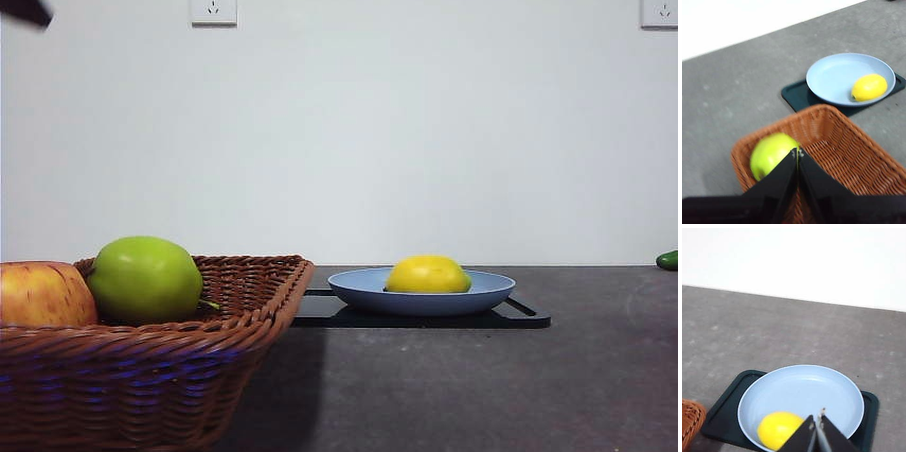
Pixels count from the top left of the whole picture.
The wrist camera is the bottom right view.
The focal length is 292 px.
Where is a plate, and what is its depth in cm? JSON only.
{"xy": [806, 390], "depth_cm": 52.0}
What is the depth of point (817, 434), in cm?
11.0
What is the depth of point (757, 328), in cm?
71.3
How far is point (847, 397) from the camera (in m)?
0.492
